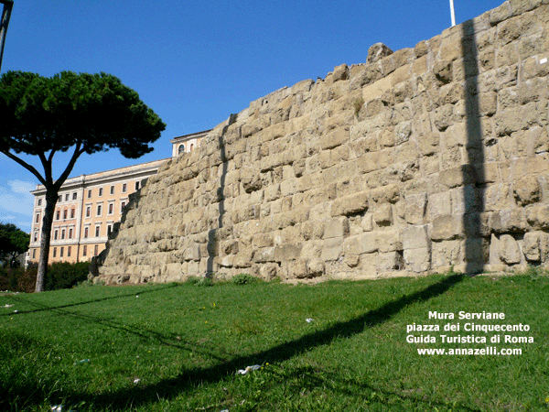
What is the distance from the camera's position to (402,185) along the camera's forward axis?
7.16m

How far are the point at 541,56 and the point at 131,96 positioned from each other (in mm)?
18322

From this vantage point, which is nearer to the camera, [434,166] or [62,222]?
[434,166]

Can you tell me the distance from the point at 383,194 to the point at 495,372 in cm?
447

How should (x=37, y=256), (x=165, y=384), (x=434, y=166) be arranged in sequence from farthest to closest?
(x=37, y=256) → (x=434, y=166) → (x=165, y=384)

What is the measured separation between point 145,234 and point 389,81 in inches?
394

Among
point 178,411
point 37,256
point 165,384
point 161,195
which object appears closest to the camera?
point 178,411

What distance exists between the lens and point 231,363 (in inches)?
152

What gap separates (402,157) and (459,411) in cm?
514

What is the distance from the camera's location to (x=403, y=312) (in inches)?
186

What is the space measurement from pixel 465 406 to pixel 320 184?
20.3 ft

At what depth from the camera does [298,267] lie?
27.8 ft

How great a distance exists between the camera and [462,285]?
211 inches

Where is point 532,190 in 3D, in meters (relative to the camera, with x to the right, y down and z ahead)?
(3.27, -0.19, 5.60)

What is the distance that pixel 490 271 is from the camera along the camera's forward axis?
582 cm

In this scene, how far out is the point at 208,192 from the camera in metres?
12.0

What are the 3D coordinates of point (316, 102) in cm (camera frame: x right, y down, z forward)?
(86, -216, 919)

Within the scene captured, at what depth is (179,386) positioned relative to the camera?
10.8 feet

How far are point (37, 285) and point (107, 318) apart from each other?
14.3 meters

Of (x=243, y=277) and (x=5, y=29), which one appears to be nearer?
(x=5, y=29)

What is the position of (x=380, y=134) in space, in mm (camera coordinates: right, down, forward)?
(1829, -1243, 7656)

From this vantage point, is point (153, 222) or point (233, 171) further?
point (153, 222)
